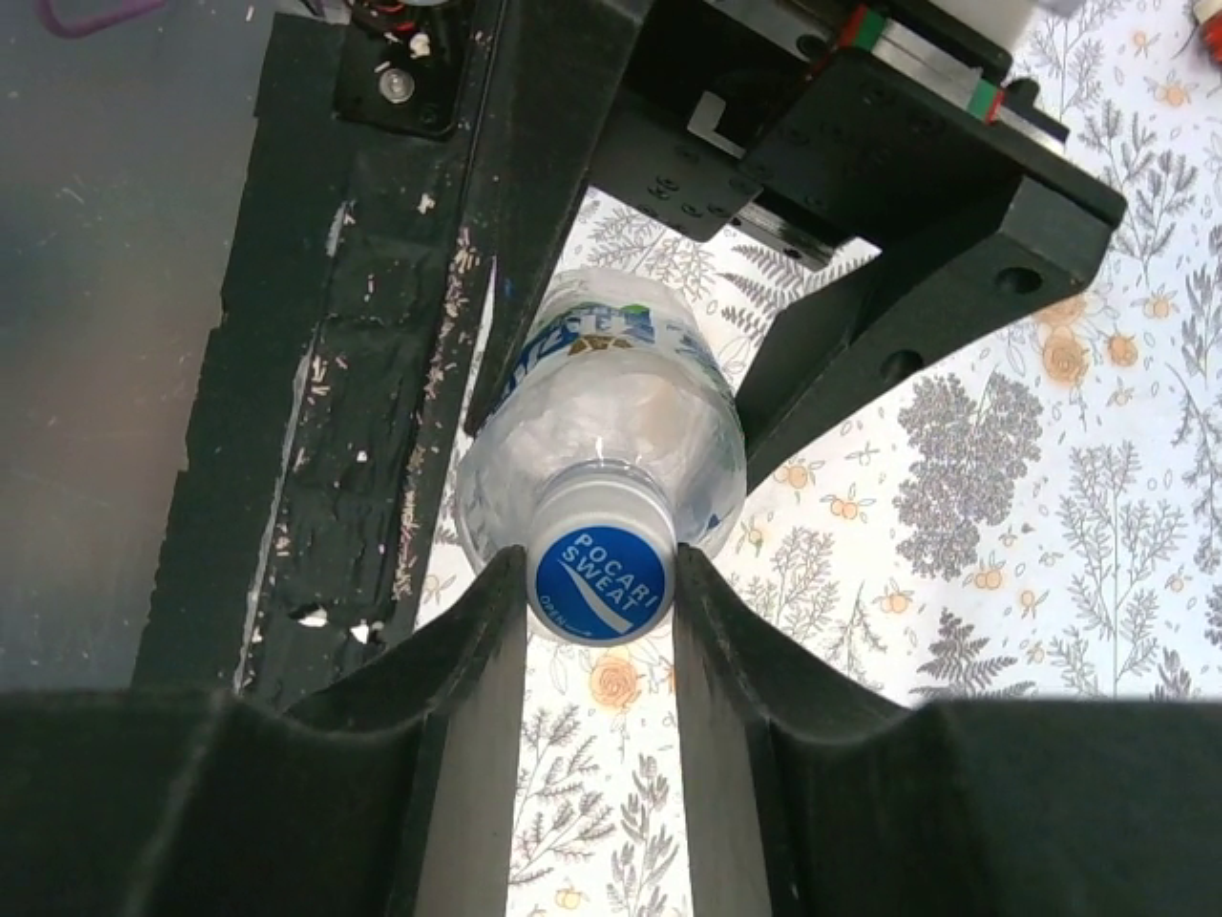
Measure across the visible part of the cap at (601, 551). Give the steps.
Real size ≈ 3.4 cm
Edges: (601, 472), (601, 646)
Apparent size = 646 - 472 = 174 px
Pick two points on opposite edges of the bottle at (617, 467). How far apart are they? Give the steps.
Real size ≈ 6.2 cm
Edges: (498, 407), (733, 526)
Apparent size = √((733 - 498)² + (526 - 407)²) = 263 px
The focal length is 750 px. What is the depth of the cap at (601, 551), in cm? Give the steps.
Distance from the camera = focal length · real size / apparent size = 750 · 3.4 / 174 = 14.7 cm
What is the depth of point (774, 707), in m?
0.072
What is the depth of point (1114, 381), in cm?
45.6
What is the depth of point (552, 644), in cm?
41.8
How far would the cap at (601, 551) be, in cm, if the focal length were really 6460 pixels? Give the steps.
Distance from the camera = focal length · real size / apparent size = 6460 · 3.4 / 174 = 126.2 cm
